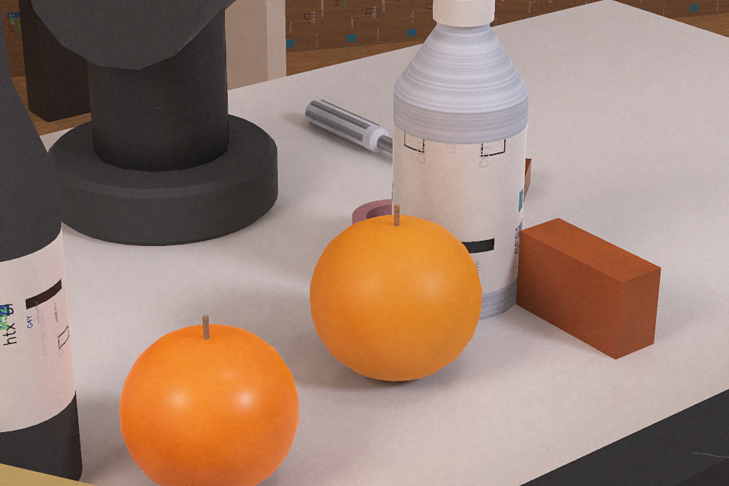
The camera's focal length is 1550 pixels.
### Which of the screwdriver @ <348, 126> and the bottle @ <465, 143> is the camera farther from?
The screwdriver.

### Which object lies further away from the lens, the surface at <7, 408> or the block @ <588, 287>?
The block @ <588, 287>.

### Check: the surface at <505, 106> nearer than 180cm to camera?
Yep.

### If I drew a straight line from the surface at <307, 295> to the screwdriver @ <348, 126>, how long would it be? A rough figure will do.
21cm.

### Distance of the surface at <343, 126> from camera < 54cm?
Nope.

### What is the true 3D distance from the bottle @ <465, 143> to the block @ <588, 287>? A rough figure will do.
9cm.

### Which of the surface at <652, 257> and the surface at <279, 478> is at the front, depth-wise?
The surface at <279, 478>.

